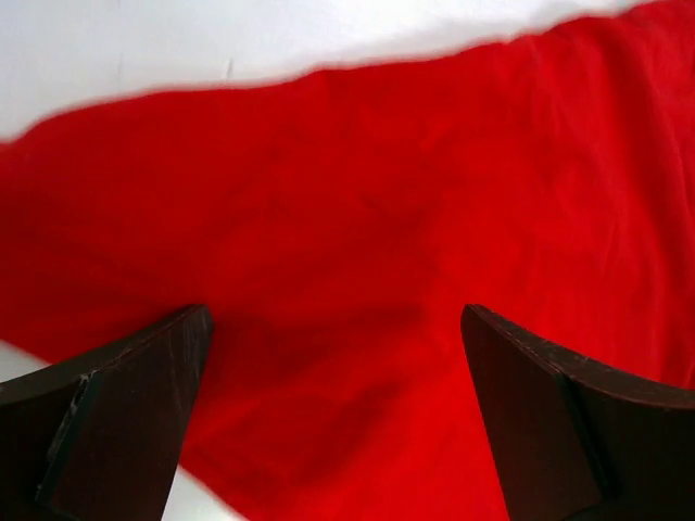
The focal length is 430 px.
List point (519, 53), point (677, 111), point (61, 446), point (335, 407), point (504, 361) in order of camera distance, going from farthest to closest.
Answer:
point (677, 111), point (519, 53), point (335, 407), point (504, 361), point (61, 446)

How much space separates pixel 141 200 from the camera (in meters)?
0.136

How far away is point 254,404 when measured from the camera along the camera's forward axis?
6.09 inches

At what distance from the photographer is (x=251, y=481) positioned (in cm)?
15.7

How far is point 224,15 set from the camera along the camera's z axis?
5.77 inches

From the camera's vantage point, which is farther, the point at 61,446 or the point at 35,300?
the point at 35,300

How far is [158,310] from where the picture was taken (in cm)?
14.0

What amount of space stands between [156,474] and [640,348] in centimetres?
25.2

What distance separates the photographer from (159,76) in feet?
0.462

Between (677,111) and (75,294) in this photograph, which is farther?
(677,111)

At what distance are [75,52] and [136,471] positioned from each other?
125 millimetres

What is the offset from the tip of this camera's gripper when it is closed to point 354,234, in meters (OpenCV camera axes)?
(0.007, -0.029, 0.018)

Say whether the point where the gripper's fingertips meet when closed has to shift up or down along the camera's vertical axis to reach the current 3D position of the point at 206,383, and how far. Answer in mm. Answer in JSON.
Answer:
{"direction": "down", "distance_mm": 25}

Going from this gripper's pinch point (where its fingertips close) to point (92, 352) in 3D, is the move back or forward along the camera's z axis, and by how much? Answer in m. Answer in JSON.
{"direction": "back", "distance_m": 0.051}

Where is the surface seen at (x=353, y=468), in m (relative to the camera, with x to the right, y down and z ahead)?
(0.001, 0.080, 0.169)

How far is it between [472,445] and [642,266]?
5.54 inches

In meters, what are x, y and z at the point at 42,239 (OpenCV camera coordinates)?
(-0.091, -0.008, 0.125)

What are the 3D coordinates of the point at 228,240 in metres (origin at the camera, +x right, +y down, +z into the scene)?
(-0.042, -0.009, 0.147)

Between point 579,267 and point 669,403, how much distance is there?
0.173 metres

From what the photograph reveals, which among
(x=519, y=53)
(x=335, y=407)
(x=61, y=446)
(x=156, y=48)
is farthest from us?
(x=519, y=53)

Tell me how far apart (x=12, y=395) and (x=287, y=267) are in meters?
0.095

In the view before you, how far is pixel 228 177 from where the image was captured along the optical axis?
0.147 m

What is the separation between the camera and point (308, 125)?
6.26 inches

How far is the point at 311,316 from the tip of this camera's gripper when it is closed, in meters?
0.016

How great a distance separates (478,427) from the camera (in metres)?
0.195

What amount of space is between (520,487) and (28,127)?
6.79 inches

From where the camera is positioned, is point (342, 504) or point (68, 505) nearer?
point (68, 505)
